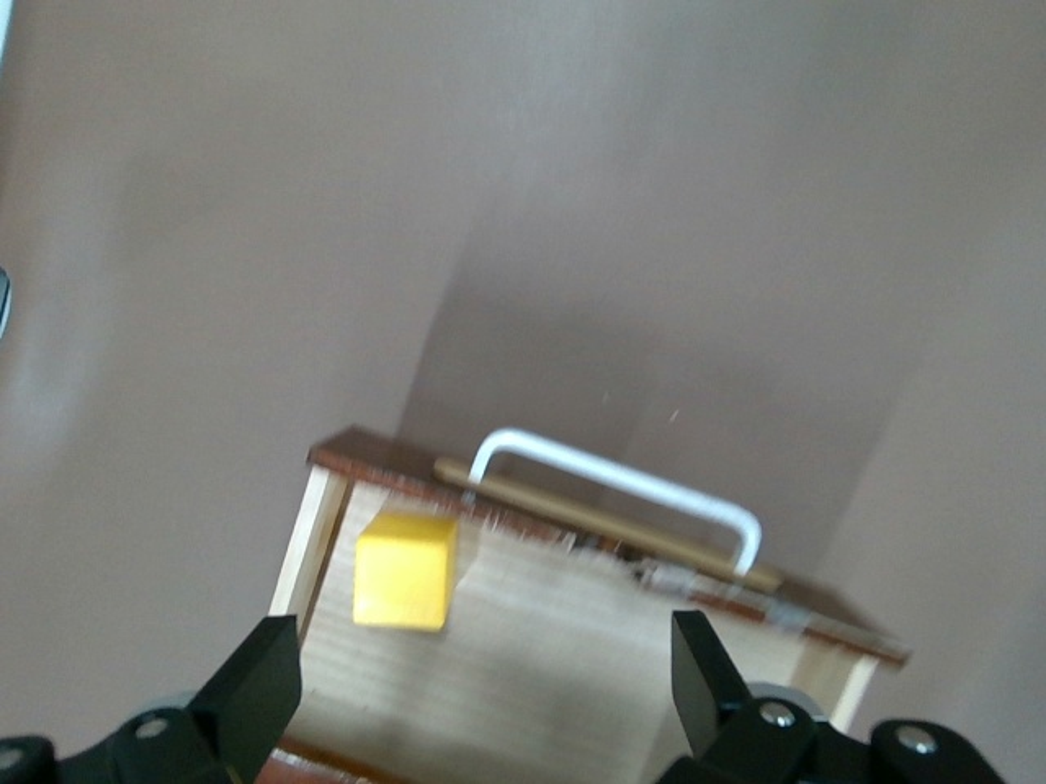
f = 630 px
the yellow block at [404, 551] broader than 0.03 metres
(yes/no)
yes
